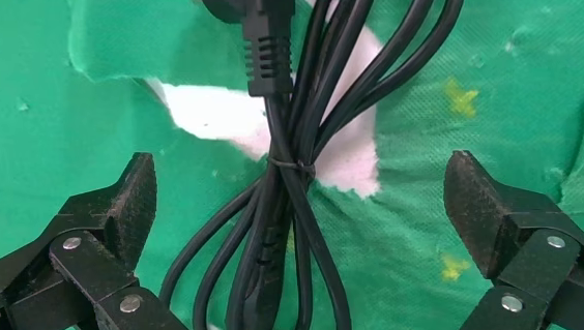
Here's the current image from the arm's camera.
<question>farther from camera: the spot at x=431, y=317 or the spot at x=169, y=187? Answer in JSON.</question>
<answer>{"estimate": "spot at x=169, y=187"}</answer>
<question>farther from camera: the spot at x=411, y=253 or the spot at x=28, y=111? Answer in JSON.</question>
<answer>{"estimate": "spot at x=28, y=111"}</answer>
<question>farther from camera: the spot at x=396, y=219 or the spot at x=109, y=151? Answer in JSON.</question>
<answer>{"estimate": "spot at x=109, y=151"}</answer>
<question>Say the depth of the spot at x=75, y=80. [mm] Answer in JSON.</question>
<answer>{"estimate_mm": 229}</answer>
